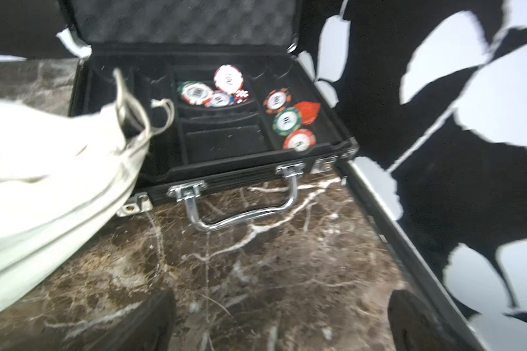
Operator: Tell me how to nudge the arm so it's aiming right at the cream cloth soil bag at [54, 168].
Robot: Left 4.8 inches, then up 1.5 inches.
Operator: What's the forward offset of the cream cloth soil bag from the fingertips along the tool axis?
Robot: 1.7 inches.
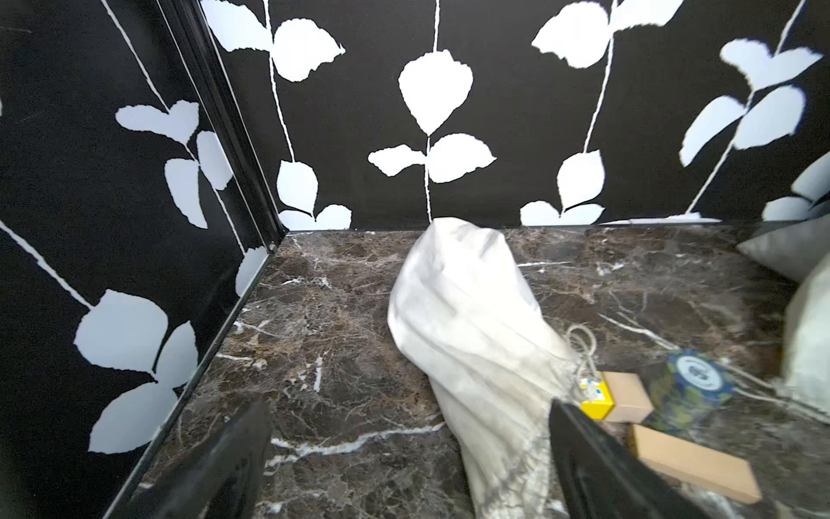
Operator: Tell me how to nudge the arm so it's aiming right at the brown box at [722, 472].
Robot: Right 9.4 inches, then down 5.9 inches.
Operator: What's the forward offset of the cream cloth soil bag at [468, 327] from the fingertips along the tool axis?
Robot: 5.5 inches.
